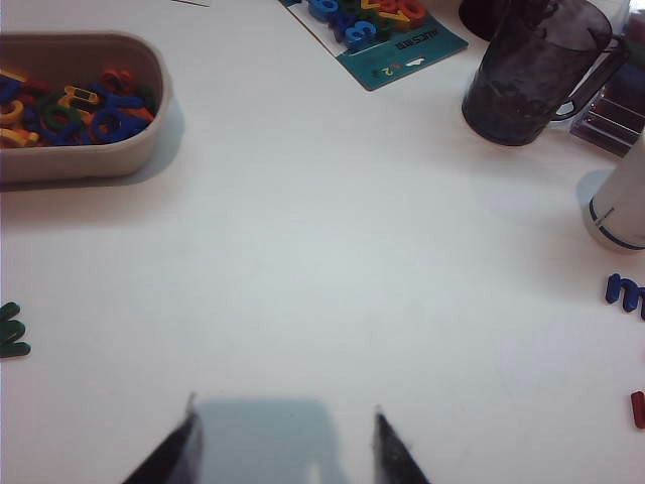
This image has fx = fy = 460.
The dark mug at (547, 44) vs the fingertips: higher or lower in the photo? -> Higher
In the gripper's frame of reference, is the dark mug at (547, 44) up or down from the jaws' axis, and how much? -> Up: 3.1 centimetres
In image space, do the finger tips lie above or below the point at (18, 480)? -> Above
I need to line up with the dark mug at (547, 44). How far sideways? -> Right: 15.4 centimetres
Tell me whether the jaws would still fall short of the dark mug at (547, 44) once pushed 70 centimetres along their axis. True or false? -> False
